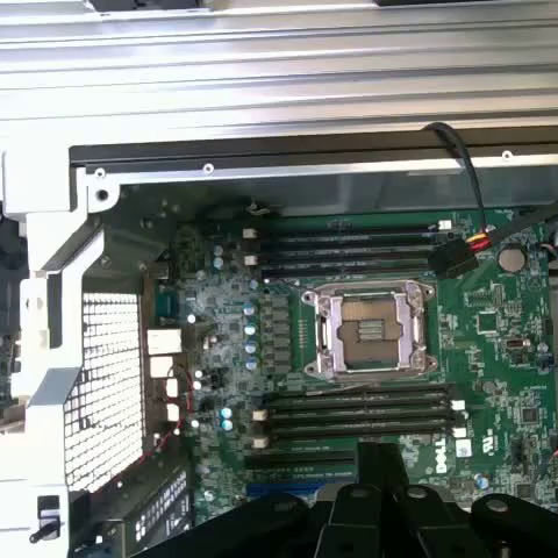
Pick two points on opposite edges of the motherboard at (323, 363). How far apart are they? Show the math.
Physical span ≈ 28.5 cm
Endpoints: (187, 370), (552, 354)
Span in the image = √((552 − 187)² + (370 − 354)²) = 365 px
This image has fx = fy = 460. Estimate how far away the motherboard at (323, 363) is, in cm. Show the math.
Distance = focal length × physical span ÷ span in the image = 460 × 28.5 ÷ 365 = 35.9 cm
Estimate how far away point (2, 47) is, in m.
0.385
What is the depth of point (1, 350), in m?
0.324
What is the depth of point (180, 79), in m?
0.385
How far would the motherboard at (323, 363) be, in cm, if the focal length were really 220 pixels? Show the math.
Distance = focal length × physical span ÷ span in the image = 220 × 28.5 ÷ 365 = 17.2 cm
